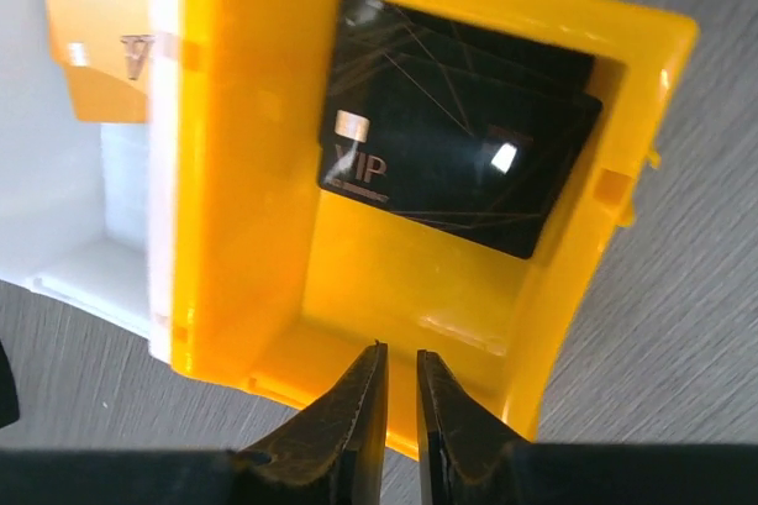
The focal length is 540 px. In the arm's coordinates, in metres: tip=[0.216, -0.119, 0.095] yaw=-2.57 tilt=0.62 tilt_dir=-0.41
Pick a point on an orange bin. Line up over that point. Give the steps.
Orange bin: pixel (311, 274)
Where the gripper would land: (473, 272)
Gap right in the image ≈ -0.076 m
Gap up in the image ≈ -0.011 m
Image right, in the arm's axes = (cos(yaw), sin(yaw)) = (cos(-2.57), sin(-2.57)) = (-0.841, -0.541)
Image up, in the arm's axes = (-sin(yaw), cos(yaw)) = (0.541, -0.841)
Move = gap right · image right + gap up · image up = -0.076 · (-0.841, -0.541) + (-0.011) · (0.541, -0.841) = (0.058, 0.050) m
Target = tip + move = (0.216, -0.119) + (0.058, 0.050) = (0.274, -0.069) m
Distance to move = √(0.058² + 0.050²) = 0.077 m
Already lined up (within 0.02 m)? 0.077 ≥ 0.02, so no
